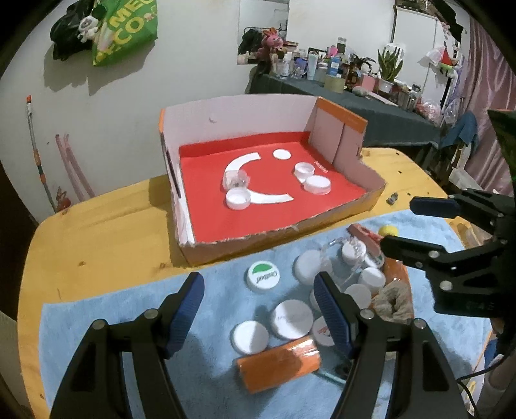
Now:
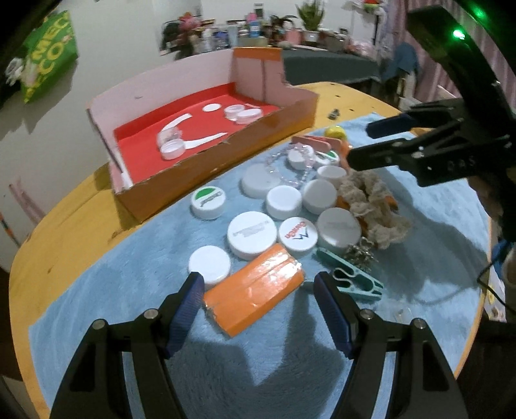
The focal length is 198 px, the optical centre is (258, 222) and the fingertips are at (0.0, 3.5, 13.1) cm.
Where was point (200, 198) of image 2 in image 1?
[257, 273]
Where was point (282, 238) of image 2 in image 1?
[314, 332]
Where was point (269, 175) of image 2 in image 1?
[321, 264]
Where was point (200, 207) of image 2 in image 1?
[255, 283]
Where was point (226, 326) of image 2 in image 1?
[250, 387]
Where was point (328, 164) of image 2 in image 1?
[373, 267]
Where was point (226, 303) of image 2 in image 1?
[256, 370]
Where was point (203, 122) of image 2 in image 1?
[271, 173]
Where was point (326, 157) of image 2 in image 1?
[374, 258]
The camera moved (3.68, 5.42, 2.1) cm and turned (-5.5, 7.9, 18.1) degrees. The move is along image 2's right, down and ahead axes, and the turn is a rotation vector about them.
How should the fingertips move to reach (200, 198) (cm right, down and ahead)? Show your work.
In image 1: (257, 273)
Lens distortion: small
Without the rotation = (257, 273) rotated by (5.5, -7.9, -18.1) degrees = (243, 256)
Parallax in y = 256 - 198 = 58 px
Pixels from centre = 256 - 222 = 34 px
Depth = (focal length * move down - pixels from centre * move ahead) / parallax = (198 * 5.42 - 34 * 2.1) / 58 = (1073.16 - 71.4) / 58 = 1001.76 / 58 = 17.3 cm
Right of the camera ~ -5.2 cm
Down from the camera ~ -2.2 cm
Offset = (right, down, depth) - fingertips = (-5.2, -2.2, 17.3) - (0.0, 3.5, 13.1) = (-5.2, -5.7, 4.2) cm
Between the fingers? no
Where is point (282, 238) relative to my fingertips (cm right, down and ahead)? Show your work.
In image 1: (314, 332)
Lens distortion: too large to triangulate
Depth ~ 14.7 cm
Right of the camera = (x - centre x) * depth / focal length = (282 - 258) * 14.7 / 198 = 1.8 cm
Down from the camera = (y - centre y) * depth / focal length = (238 - 222) * 14.7 / 198 = 1.2 cm
Offset = (right, down, depth) - fingertips = (1.8, 1.2, 14.7) - (0.0, 3.5, 13.1) = (1.8, -2.3, 1.6) cm
Between the fingers? no
